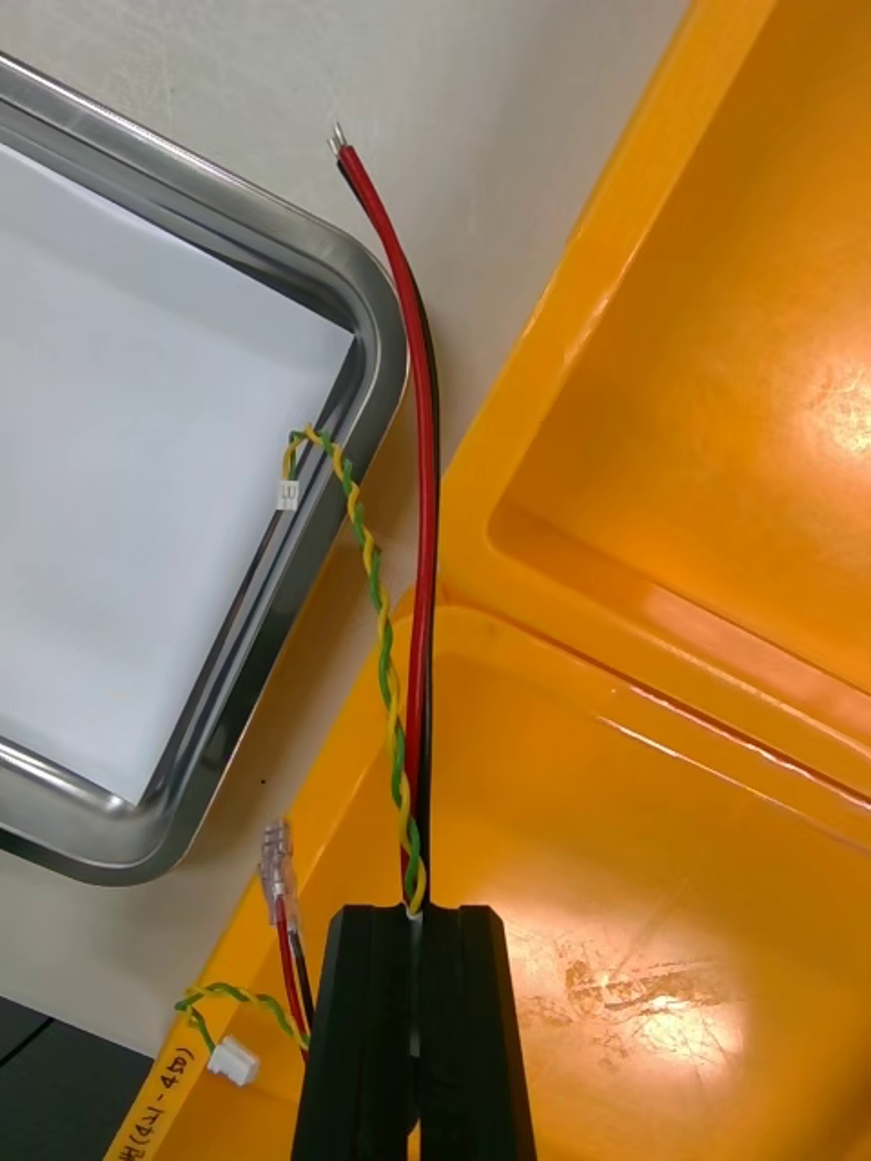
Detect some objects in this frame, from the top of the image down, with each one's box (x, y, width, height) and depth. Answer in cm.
yellow plastic bin: [107, 0, 764, 1161]; 21.2 cm
metal tray: [0, 56, 406, 829]; 28.6 cm
white paper sheet: [0, 149, 350, 653]; 25.2 cm

